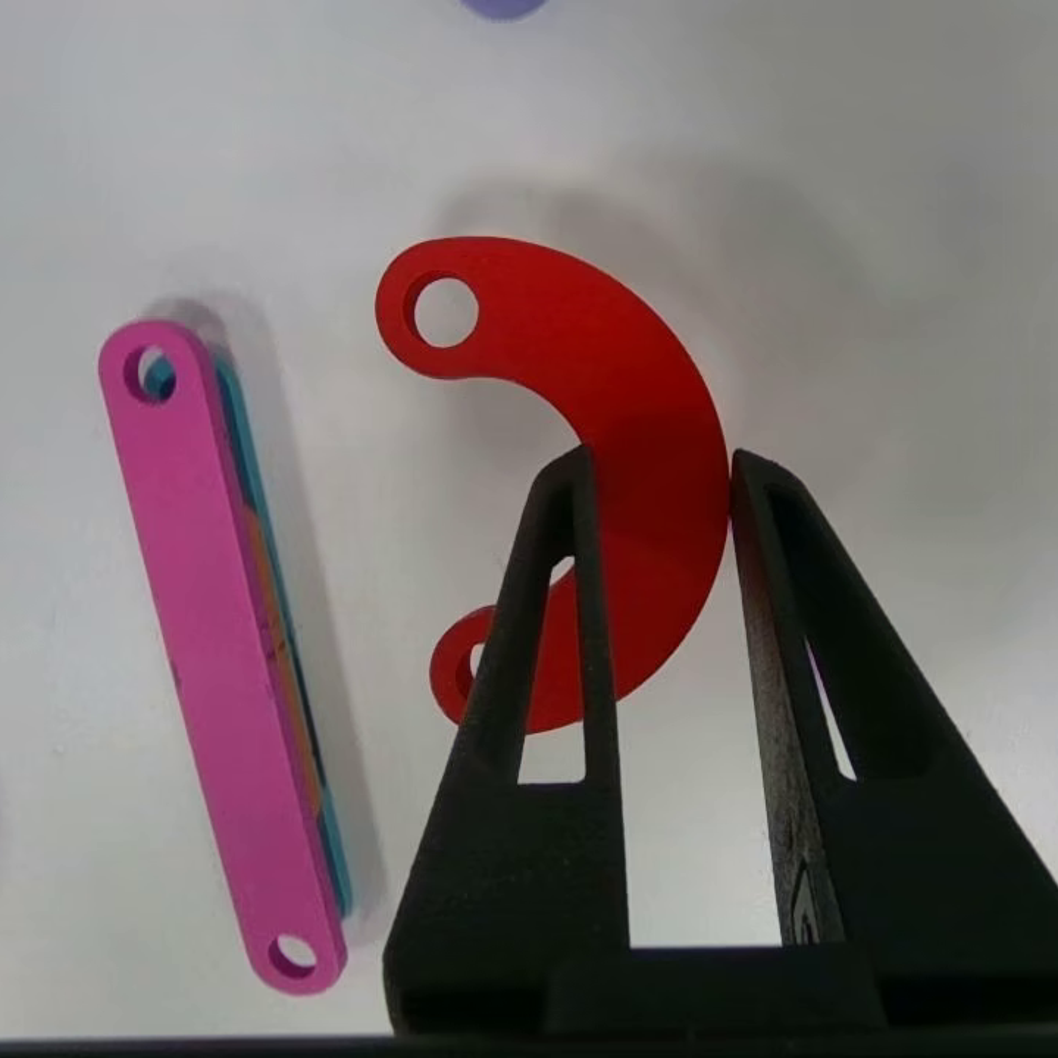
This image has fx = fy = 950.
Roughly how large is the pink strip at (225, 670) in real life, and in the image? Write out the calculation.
Actual size ≈ 13.0 cm
Edges: (145, 322), (300, 992)
Apparent size = √((300 - 145)² + (992 - 322)²) = 688 px
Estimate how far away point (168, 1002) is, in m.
0.20
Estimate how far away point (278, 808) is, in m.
0.18
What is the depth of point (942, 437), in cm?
14.9
